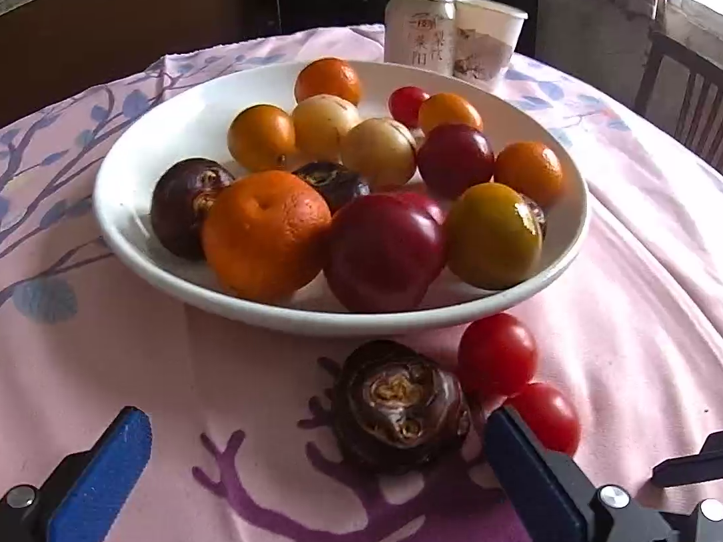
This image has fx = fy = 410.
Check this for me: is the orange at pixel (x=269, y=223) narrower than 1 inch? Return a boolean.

False

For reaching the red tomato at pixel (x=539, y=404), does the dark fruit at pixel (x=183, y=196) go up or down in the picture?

down

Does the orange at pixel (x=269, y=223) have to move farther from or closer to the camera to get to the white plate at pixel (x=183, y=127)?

farther

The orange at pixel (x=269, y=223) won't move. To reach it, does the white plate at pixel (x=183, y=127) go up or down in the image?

down

